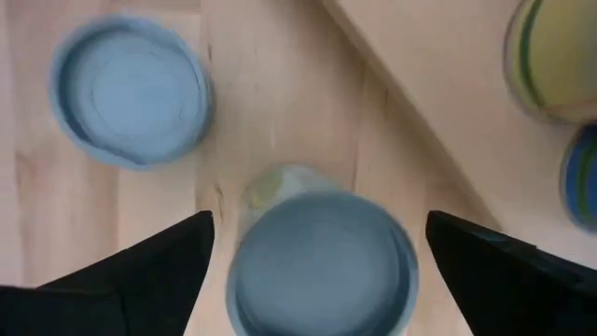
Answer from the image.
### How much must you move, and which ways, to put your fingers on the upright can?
0.003 meters to the left, 0.009 meters down and 0.013 meters back in the hand's frame.

